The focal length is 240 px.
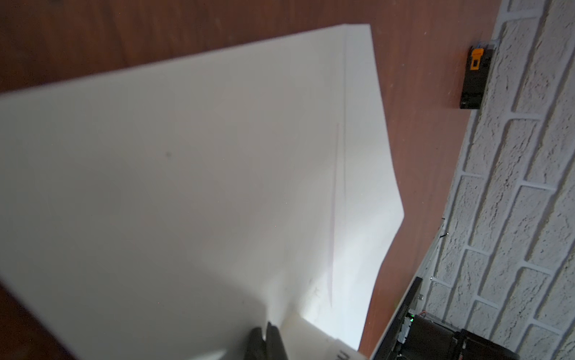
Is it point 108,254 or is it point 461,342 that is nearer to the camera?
point 108,254

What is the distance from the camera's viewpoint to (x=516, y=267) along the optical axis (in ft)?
1.824

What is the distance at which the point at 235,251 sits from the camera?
0.074 meters

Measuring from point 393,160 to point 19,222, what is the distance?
189 millimetres

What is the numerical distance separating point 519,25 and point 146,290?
2.125 feet

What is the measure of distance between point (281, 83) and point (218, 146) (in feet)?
0.093

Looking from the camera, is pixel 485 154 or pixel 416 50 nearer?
pixel 416 50

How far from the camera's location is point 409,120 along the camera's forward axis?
19.1 centimetres

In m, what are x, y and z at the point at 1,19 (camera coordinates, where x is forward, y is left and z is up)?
(0.032, 0.039, 0.021)

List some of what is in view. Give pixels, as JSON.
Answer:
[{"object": "envelope", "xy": [169, 182]}]

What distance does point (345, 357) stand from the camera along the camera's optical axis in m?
0.092

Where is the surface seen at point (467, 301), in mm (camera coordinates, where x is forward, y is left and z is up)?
(637, -446, -286)

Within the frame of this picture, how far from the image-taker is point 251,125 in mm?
70

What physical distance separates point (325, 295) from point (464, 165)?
0.564 metres

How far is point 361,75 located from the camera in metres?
0.116

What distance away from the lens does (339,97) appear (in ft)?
0.340

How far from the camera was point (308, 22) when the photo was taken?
8.2 centimetres
